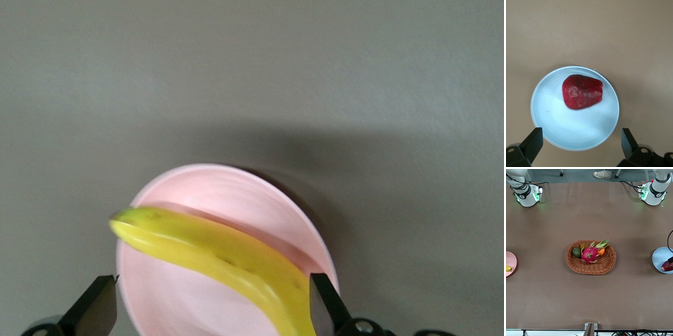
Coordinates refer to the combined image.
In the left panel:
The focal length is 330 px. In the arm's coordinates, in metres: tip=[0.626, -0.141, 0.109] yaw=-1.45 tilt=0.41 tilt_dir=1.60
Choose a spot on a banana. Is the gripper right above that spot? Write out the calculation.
Banana: at (216, 253)
Spot straight below the gripper: (271, 225)
Offset right in the image: about -0.039 m
Offset up in the image: about -0.020 m
Image right, in the arm's axes = (cos(yaw), sin(yaw)) = (cos(-1.45), sin(-1.45)) = (0.121, -0.993)
Image up, in the arm's axes = (-sin(yaw), cos(yaw)) = (0.993, 0.121)
Move = offset right * image right + offset up * image up = -0.039 * (0.121, -0.993) + (-0.020) * (0.993, 0.121) = (-0.025, 0.036) m
New position = tip + move = (0.626, -0.141) + (-0.025, 0.036) = (0.601, -0.105) m
Distance to move = sqrt((-0.025)^2 + 0.036^2) = 0.044 m
Lined up (within 0.02 m)? 0.044 >= 0.02, so no
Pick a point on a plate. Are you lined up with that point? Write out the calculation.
Plate: at (216, 189)
Spot straight below the gripper: (271, 225)
Offset right in the image: about -0.048 m
Offset up in the image: about 0.026 m
Image right, in the arm's axes = (cos(yaw), sin(yaw)) = (cos(-1.45), sin(-1.45)) = (0.121, -0.993)
Image up, in the arm's axes = (-sin(yaw), cos(yaw)) = (0.993, 0.121)
Move = offset right * image right + offset up * image up = -0.048 * (0.121, -0.993) + 0.026 * (0.993, 0.121) = (0.020, 0.051) m
New position = tip + move = (0.626, -0.141) + (0.020, 0.051) = (0.646, -0.090) m
Distance to move = sqrt(0.020^2 + 0.051^2) = 0.055 m
Lined up (within 0.02 m)? 0.055 >= 0.02, so no
